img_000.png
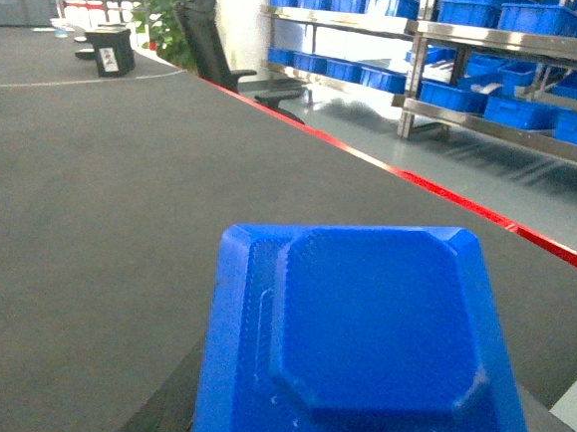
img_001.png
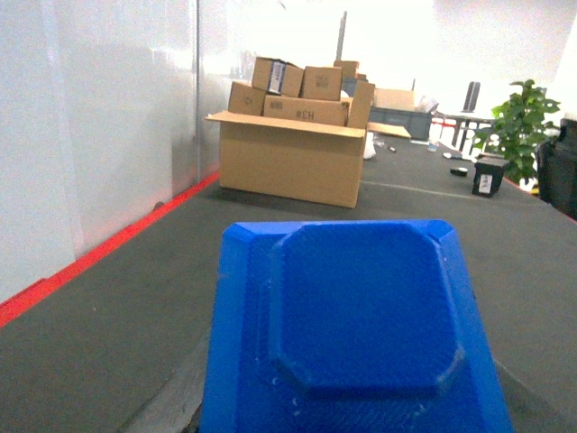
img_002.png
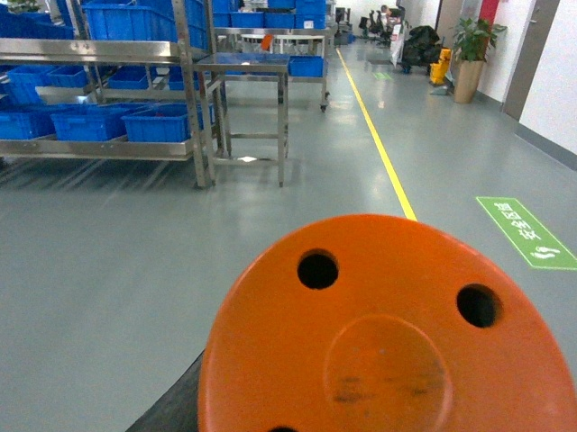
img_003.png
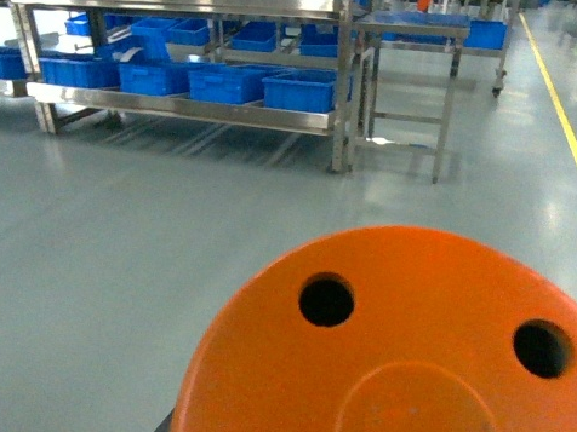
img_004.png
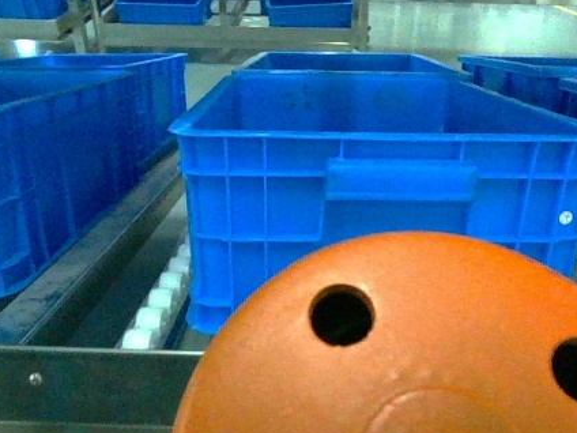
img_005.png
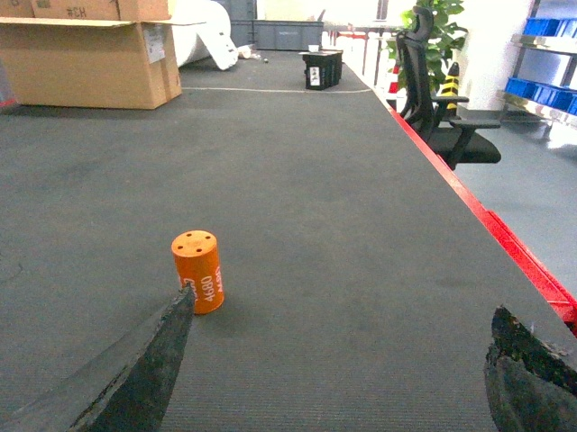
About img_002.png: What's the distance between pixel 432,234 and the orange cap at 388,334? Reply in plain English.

Straight-line distance, pixel 432,234 to the orange cap at 388,334: 2.7 cm.

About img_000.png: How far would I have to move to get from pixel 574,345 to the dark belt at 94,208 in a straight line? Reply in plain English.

Measured point to point, pixel 574,345 and the dark belt at 94,208 are 60.3 cm apart.

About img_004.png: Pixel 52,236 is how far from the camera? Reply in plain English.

The z-distance from the camera to pixel 52,236 is 55.0 cm.

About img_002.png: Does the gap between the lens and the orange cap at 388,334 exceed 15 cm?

no

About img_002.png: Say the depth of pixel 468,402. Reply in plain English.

The distance between the lens and pixel 468,402 is 6.4 cm.

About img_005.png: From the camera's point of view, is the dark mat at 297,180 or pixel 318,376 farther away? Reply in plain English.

Depth comparison of pixel 318,376 and the dark mat at 297,180: the farther is the dark mat at 297,180.

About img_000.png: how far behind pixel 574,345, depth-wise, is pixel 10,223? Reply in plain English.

The front-to-back separation from pixel 574,345 back to pixel 10,223 is 14.3 cm.

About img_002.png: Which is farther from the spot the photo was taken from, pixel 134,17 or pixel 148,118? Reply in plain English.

Checking pixel 134,17 against pixel 148,118, the farther from the camera turns out to be pixel 148,118.

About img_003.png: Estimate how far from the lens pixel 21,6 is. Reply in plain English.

Pixel 21,6 has a depth from the camera of 277.4 cm.

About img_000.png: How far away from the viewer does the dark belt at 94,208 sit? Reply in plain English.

The dark belt at 94,208 has a depth from the camera of 57.2 cm.

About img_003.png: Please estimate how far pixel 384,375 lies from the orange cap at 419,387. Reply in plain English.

Between pixel 384,375 and the orange cap at 419,387, the distance is 0.5 cm.

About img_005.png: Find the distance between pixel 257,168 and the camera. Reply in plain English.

The camera depth at pixel 257,168 is 74.9 cm.

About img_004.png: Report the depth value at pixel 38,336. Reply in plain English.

Looking through the camera, pixel 38,336 is about 40.7 cm away.

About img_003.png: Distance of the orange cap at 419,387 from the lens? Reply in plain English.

The depth of the orange cap at 419,387 is 7.1 cm.

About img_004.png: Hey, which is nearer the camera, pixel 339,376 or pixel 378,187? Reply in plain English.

Between pixel 339,376 and pixel 378,187, the one more in the foreground is pixel 339,376.

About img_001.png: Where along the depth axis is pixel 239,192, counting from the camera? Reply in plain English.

The camera depth at pixel 239,192 is 120.6 cm.

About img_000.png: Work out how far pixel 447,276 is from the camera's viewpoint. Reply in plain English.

In camera coordinates, pixel 447,276 has a depth of 6.3 cm.

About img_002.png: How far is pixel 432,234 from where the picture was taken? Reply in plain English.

The z-distance from the camera to pixel 432,234 is 8.4 cm.

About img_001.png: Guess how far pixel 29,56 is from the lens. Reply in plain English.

Seen from the camera, pixel 29,56 lies at a depth of 55.9 cm.

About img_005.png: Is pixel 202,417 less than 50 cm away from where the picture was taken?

yes

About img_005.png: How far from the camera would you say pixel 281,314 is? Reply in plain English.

From the look of it, pixel 281,314 is 39.0 cm from the camera.

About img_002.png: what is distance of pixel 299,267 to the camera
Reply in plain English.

Pixel 299,267 sits 8.3 cm from the camera.

